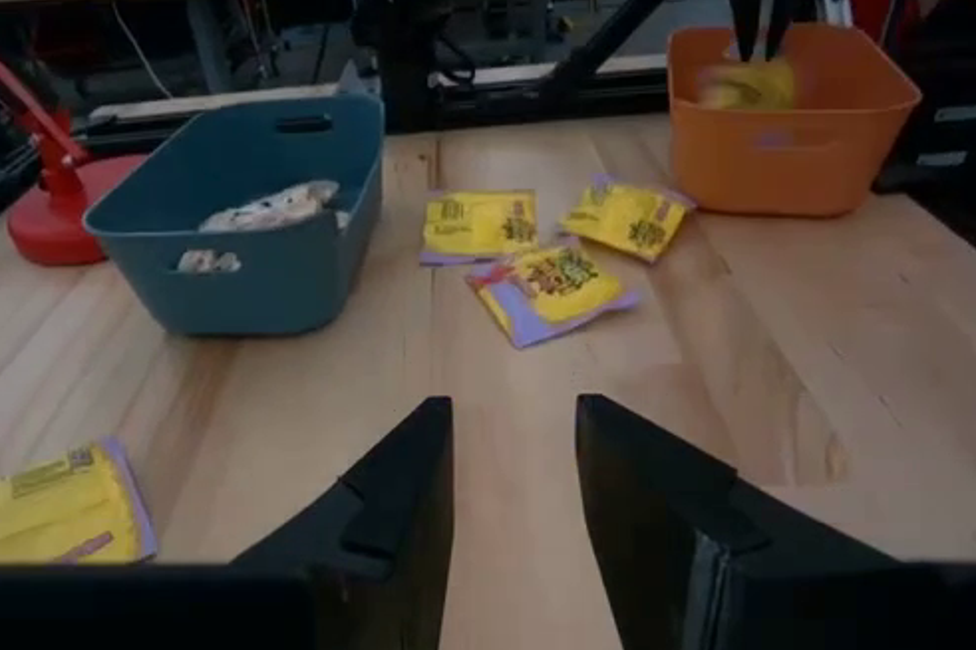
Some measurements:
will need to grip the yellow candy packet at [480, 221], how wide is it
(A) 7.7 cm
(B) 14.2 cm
(A)
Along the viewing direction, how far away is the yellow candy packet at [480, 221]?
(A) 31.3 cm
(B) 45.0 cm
(B)
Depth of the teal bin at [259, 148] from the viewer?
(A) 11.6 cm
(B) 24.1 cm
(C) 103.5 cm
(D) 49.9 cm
(D)
